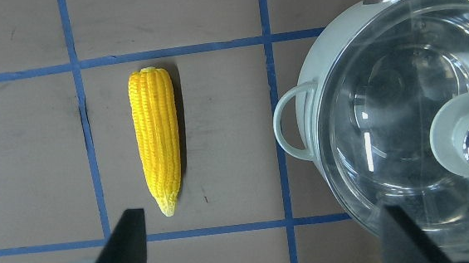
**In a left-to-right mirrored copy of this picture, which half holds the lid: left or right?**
left

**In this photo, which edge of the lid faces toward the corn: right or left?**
left

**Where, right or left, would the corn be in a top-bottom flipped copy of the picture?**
left

